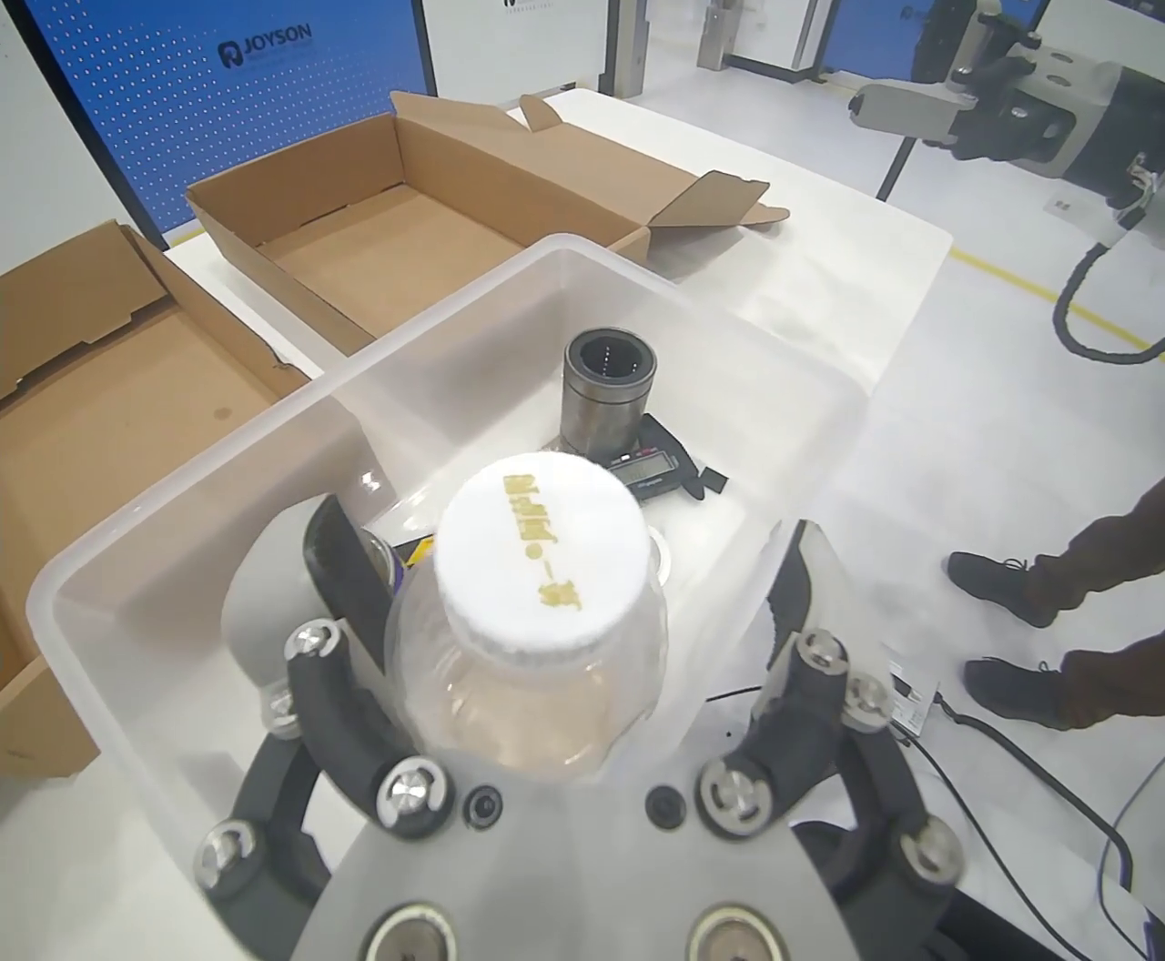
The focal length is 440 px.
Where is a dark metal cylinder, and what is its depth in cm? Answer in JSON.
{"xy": [601, 419], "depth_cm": 23.8}
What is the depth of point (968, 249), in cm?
195.7
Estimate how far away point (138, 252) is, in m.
0.314
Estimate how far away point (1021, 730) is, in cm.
86.1
